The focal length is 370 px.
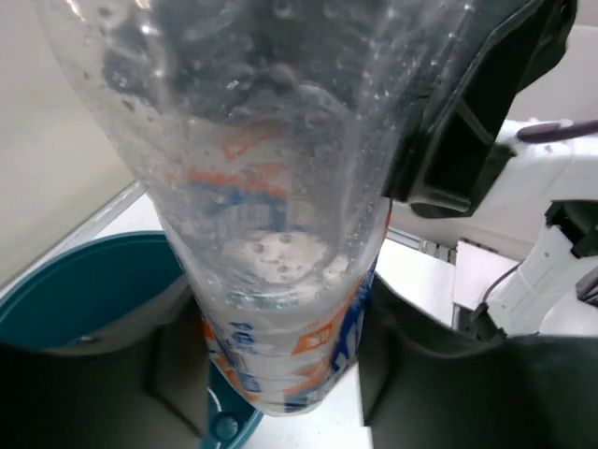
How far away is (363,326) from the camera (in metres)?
0.118

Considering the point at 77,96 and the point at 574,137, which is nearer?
the point at 574,137

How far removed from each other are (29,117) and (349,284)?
65.2 centimetres

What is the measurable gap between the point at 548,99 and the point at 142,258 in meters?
0.727

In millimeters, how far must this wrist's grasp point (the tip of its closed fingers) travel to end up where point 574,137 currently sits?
286

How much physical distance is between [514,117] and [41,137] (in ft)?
2.746

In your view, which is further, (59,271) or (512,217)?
(512,217)

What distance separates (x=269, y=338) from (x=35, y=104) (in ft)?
2.110

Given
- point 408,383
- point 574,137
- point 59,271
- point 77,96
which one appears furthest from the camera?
point 77,96

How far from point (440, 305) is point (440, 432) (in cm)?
72.2

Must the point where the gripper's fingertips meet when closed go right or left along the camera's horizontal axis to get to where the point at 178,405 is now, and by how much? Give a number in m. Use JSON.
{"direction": "left", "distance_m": 0.026}

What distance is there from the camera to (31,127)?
559 mm

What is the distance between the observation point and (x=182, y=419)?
9.6 centimetres

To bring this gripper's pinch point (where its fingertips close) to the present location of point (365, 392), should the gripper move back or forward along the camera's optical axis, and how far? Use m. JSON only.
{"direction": "back", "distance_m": 0.033}

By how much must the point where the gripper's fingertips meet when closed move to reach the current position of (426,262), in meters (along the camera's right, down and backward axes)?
(0.282, 0.056, -0.657)

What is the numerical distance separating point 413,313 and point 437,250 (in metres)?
0.820

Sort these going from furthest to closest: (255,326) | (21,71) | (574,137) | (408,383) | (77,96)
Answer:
1. (77,96)
2. (21,71)
3. (574,137)
4. (255,326)
5. (408,383)

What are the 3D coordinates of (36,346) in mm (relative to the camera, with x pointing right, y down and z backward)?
(-249, 110, -340)

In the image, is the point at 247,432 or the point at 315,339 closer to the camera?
the point at 315,339

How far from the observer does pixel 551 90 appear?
0.648 meters

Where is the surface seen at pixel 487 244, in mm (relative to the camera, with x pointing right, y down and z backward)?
(435, 35, -851)

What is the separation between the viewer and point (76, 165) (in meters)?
0.668

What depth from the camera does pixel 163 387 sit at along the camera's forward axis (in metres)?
0.083

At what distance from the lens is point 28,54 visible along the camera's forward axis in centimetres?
51.6

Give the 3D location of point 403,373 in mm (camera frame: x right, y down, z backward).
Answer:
(20, 29, -73)

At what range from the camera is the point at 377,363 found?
0.099 m

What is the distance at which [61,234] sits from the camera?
69.5 centimetres
